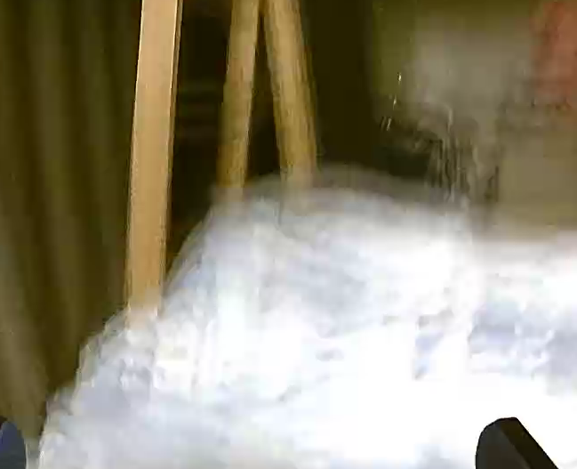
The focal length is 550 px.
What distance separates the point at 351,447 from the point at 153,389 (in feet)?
0.778

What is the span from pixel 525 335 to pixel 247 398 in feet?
0.993

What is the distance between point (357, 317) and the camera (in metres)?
0.609

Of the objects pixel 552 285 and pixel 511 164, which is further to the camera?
pixel 511 164

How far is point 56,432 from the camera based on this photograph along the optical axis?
575 mm

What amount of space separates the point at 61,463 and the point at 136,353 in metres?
0.161

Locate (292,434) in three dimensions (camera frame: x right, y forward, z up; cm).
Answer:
(0.5, 54.0, -20.5)

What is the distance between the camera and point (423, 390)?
505mm

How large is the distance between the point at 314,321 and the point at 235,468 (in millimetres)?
184

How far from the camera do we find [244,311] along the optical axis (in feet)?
2.030

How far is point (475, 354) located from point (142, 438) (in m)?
0.361

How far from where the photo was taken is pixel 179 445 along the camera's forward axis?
0.540 m

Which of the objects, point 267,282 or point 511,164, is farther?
point 511,164

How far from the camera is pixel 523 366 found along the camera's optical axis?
0.484 metres

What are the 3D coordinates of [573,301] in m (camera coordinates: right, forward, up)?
(0.321, 0.555, -0.071)

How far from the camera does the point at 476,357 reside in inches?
20.13

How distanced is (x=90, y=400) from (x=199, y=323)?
0.170 meters

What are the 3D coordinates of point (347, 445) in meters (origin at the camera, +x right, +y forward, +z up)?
(0.059, 0.508, -0.205)

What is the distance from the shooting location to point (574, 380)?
1.489 ft

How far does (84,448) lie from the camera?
54.2 centimetres
